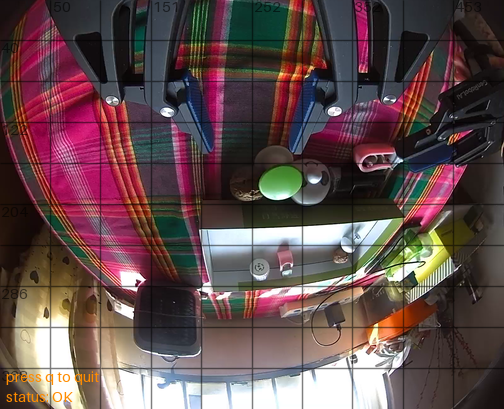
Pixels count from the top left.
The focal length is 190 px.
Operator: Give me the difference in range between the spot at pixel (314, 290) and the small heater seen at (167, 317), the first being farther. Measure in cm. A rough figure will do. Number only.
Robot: 16
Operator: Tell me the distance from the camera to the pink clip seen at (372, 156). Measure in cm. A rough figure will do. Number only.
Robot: 16
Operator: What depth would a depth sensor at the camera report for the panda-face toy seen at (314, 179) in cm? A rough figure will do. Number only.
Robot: 15
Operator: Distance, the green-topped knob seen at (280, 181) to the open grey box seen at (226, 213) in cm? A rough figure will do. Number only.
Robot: 6
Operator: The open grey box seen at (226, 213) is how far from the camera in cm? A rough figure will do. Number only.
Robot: 17
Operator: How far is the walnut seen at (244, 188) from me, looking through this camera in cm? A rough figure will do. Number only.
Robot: 15
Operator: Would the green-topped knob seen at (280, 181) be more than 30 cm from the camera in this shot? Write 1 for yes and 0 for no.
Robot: 0
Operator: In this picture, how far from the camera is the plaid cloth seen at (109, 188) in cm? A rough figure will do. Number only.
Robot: 16
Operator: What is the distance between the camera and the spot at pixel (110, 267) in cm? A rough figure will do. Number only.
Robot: 26
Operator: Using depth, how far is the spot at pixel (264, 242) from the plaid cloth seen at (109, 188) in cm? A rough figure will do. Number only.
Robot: 19
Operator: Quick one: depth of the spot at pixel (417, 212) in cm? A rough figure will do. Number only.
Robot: 26
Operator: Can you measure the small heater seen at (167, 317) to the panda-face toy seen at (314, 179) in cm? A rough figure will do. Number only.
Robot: 29
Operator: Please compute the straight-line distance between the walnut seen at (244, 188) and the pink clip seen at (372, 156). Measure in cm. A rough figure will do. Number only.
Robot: 13
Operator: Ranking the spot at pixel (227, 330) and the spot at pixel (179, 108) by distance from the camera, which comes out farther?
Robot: spot at pixel (227, 330)
